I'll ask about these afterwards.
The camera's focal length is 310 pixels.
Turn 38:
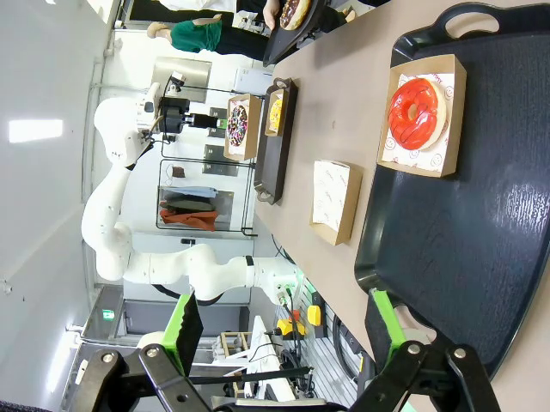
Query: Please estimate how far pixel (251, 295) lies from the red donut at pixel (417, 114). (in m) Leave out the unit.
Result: 4.65
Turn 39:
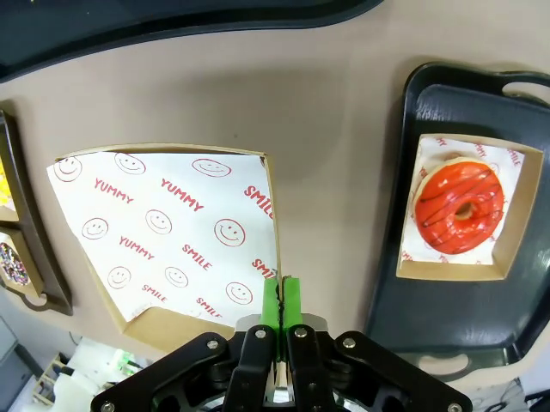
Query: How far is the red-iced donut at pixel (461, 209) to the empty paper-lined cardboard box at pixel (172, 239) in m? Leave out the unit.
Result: 0.24
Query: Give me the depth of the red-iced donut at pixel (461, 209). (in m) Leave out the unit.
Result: 0.25
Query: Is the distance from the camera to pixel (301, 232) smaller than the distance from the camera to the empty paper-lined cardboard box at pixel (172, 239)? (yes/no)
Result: No.
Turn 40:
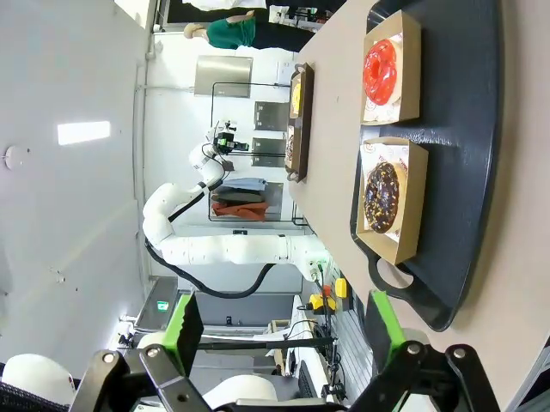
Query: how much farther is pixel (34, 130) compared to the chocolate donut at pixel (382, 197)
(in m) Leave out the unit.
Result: 1.34
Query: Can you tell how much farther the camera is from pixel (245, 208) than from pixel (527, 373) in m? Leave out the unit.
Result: 4.29
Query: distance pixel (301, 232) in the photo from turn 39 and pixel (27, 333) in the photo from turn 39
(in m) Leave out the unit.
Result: 3.90
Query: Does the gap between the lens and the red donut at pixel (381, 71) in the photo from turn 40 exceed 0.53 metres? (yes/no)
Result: No.
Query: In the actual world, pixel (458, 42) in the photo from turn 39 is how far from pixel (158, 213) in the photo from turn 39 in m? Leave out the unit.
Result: 0.27
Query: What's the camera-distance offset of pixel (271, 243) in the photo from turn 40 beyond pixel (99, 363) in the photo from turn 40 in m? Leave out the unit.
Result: 1.07
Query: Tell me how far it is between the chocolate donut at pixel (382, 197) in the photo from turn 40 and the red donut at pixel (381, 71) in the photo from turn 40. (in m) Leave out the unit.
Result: 0.17
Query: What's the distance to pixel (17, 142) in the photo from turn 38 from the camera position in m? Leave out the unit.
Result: 1.82
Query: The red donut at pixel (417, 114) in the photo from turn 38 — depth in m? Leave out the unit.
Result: 0.34
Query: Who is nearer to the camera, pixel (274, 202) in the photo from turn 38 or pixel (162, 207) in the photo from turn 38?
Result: pixel (274, 202) in the photo from turn 38
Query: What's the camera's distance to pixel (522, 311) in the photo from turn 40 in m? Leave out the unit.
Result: 0.19
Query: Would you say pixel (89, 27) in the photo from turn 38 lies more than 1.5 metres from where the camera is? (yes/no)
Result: Yes.
